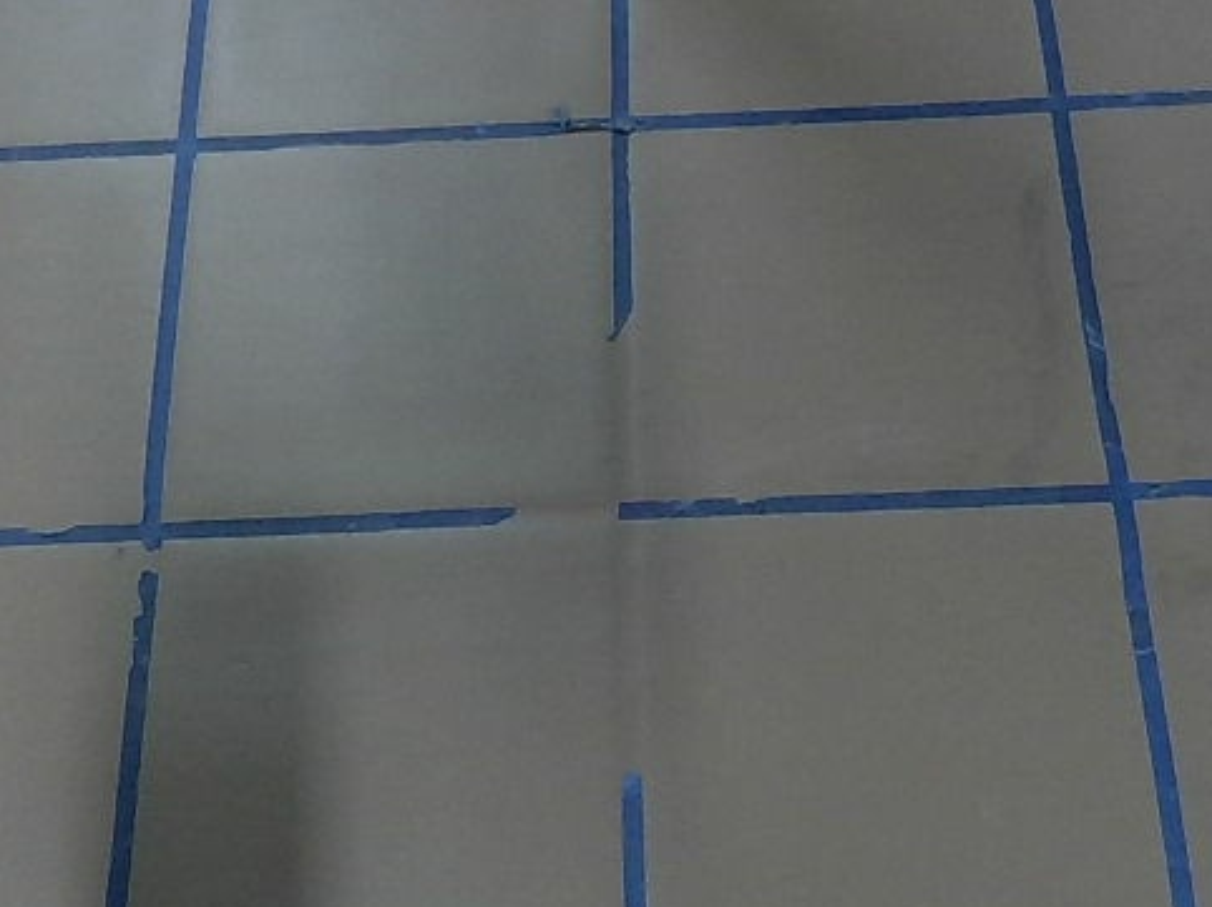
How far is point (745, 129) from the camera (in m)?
0.98
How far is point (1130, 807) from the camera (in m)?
0.81
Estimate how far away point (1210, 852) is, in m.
0.80
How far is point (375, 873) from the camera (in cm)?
81.3
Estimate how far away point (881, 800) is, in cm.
81.6
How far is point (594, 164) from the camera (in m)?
0.97
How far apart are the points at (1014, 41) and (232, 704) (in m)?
0.56
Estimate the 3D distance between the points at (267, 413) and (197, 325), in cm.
7.0
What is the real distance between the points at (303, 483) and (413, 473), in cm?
5.7
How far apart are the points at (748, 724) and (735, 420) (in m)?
0.16
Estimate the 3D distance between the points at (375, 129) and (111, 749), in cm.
37.8
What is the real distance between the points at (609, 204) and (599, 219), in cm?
1.1
